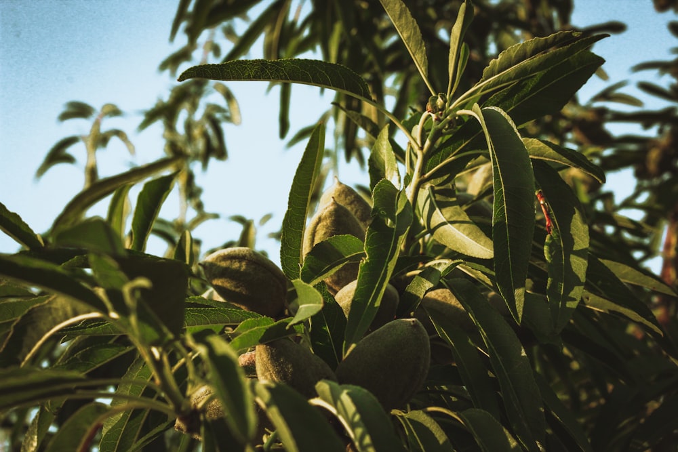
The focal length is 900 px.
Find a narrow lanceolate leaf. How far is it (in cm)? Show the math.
Pixel: (510, 206)
Edges: (502, 110), (518, 322)
Span in the image = √((518 - 502)² + (322 - 110)²) = 213 px
Actual span ≈ 7.4 cm
Distance = focal length · actual span / span in the image = 900 · 7.4 / 213 = 31.3 cm
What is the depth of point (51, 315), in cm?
28.0
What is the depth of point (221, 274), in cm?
34.0
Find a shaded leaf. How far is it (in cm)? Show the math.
Pixel: (285, 74)
Edges: (184, 71), (364, 80)
Span in the image = √((364 - 184)² + (80 - 71)²) = 180 px
Actual span ≈ 7.1 cm
Distance = focal length · actual span / span in the image = 900 · 7.1 / 180 = 35.5 cm
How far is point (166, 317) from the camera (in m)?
0.267
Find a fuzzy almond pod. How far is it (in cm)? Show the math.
Pixel: (331, 228)
Edges: (330, 200), (341, 287)
Span in the image = √((341 - 330)² + (287 - 200)²) = 88 px
Actual span ≈ 3.5 cm
Distance = focal length · actual span / span in the image = 900 · 3.5 / 88 = 35.8 cm
